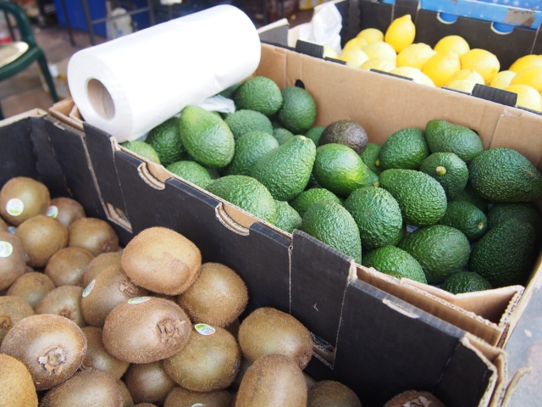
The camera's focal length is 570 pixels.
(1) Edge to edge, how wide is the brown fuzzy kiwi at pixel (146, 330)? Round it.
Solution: 5 cm
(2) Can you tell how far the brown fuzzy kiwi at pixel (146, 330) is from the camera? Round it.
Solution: 46 cm
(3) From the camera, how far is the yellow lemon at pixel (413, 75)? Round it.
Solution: 71 cm
